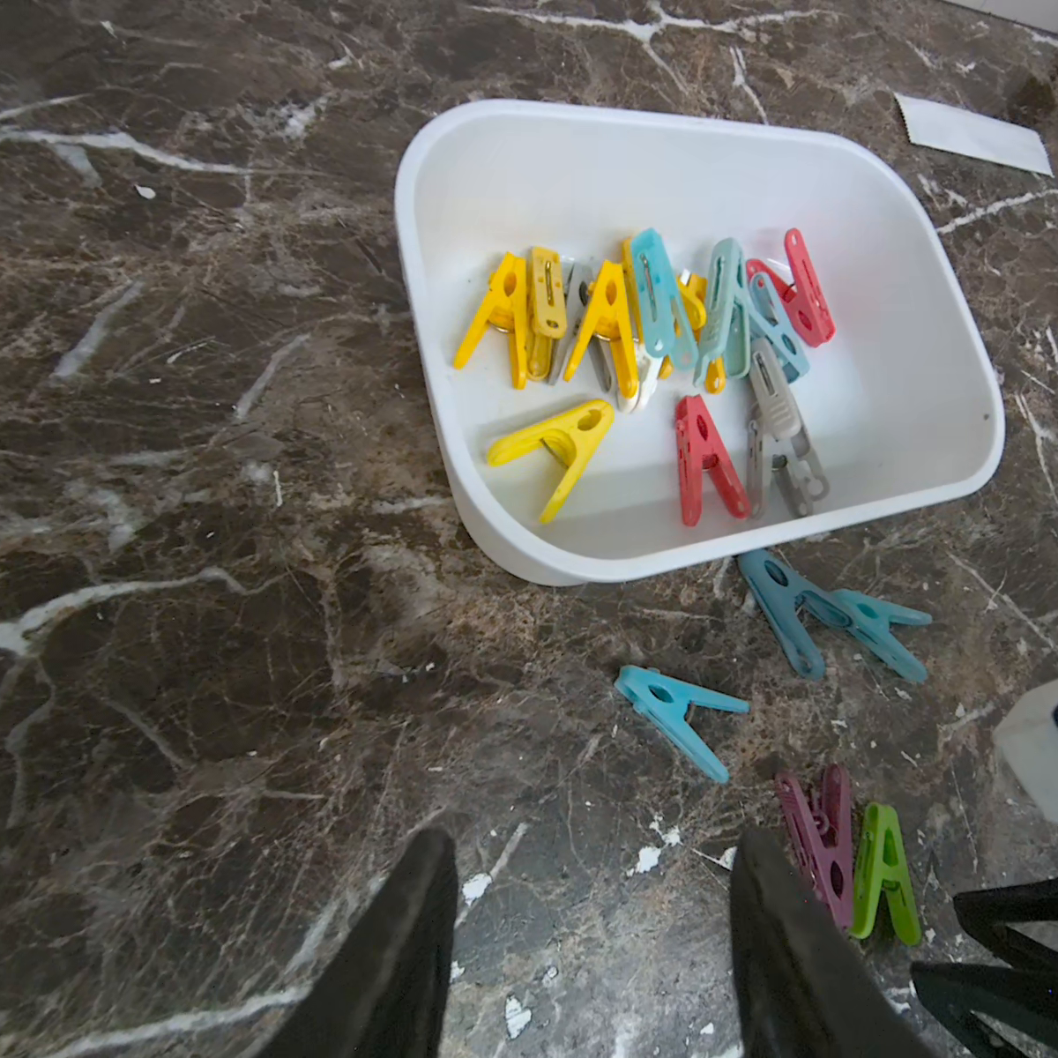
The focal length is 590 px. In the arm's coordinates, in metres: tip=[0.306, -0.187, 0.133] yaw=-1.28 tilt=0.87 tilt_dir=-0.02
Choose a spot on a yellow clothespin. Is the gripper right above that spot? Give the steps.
Yellow clothespin: pixel (572, 435)
Where the gripper would land: (466, 807)
Offset right in the picture: about 0.030 m
Offset up in the picture: about 0.128 m
Picture right, in the arm's axes = (cos(yaw), sin(yaw)) = (cos(-1.28), sin(-1.28)) = (0.287, -0.958)
Picture up, in the arm's axes = (-sin(yaw), cos(yaw)) = (0.958, 0.287)
Move = offset right * picture right + offset up * picture up = 0.030 * (0.287, -0.958) + 0.128 * (0.958, 0.287) = (0.131, 0.008) m
New position = tip + move = (0.306, -0.187) + (0.131, 0.008) = (0.437, -0.179) m
Length of the move = sqrt(0.131^2 + 0.008^2) = 0.131 m
Lined up (within 0.02 m)? 0.131 >= 0.02, so no
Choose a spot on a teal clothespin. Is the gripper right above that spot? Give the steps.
Teal clothespin: pixel (660, 696)
Where the gripper would land: (466, 807)
Offset right in the picture: about 0.071 m
Offset up in the picture: about 0.036 m
Picture right, in the arm's axes = (cos(yaw), sin(yaw)) = (cos(-1.28), sin(-1.28)) = (0.287, -0.958)
Picture up, in the arm's axes = (-sin(yaw), cos(yaw)) = (0.958, 0.287)
Move = offset right * picture right + offset up * picture up = 0.071 * (0.287, -0.958) + 0.036 * (0.958, 0.287) = (0.055, -0.058) m
New position = tip + move = (0.306, -0.187) + (0.055, -0.058) = (0.361, -0.245) m
Length of the move = sqrt(0.055^2 + (-0.058)^2) = 0.080 m
Lined up (within 0.02 m)? 0.080 >= 0.02, so no
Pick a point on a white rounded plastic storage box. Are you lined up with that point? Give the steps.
White rounded plastic storage box: pixel (560, 178)
Where the gripper would land: (466, 807)
Offset right in the picture: about 0.015 m
Offset up in the picture: about 0.220 m
Picture right, in the arm's axes = (cos(yaw), sin(yaw)) = (cos(-1.28), sin(-1.28)) = (0.287, -0.958)
Picture up, in the arm's axes = (-sin(yaw), cos(yaw)) = (0.958, 0.287)
Move = offset right * picture right + offset up * picture up = 0.015 * (0.287, -0.958) + 0.220 * (0.958, 0.287) = (0.215, 0.049) m
New position = tip + move = (0.306, -0.187) + (0.215, 0.049) = (0.521, -0.138) m
Length of the move = sqrt(0.215^2 + 0.049^2) = 0.221 m
Lined up (within 0.02 m)? 0.221 >= 0.02, so no
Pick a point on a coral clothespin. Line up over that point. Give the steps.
Coral clothespin: pixel (701, 446)
Where the gripper would land: (466, 807)
Offset right in the picture: about 0.090 m
Offset up in the picture: about 0.135 m
Picture right, in the arm's axes = (cos(yaw), sin(yaw)) = (cos(-1.28), sin(-1.28)) = (0.287, -0.958)
Picture up, in the arm's axes = (-sin(yaw), cos(yaw)) = (0.958, 0.287)
Move = offset right * picture right + offset up * picture up = 0.090 * (0.287, -0.958) + 0.135 * (0.958, 0.287) = (0.155, -0.047) m
New position = tip + move = (0.306, -0.187) + (0.155, -0.047) = (0.461, -0.234) m
Length of the move = sqrt(0.155^2 + (-0.047)^2) = 0.162 m
Already lined up (within 0.02 m)? 0.162 >= 0.02, so no
